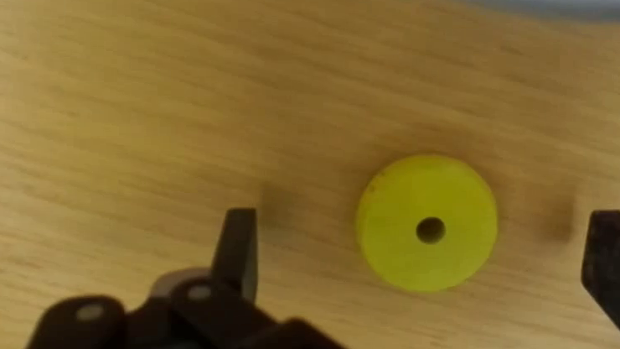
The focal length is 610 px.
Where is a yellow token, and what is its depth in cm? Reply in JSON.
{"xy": [426, 210], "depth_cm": 15.7}
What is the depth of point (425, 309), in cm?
17.6
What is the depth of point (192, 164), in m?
0.165
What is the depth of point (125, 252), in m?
0.173
